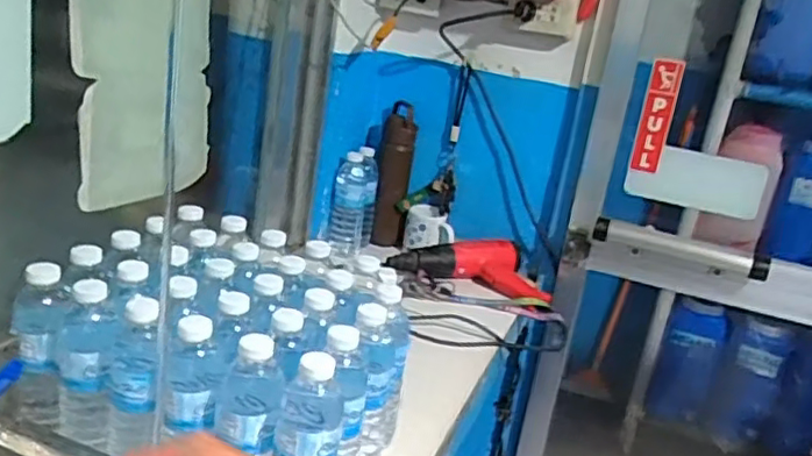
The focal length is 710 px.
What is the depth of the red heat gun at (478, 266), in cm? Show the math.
Edge pixels: (386, 259), (551, 299)
True size ≈ 32.2 cm
Size in the image = √((551 − 386)² + (299 − 259)²) = 170 px
Distance from the camera = focal length × true size / size in the image = 710 × 32.2 / 170 = 134.5 cm
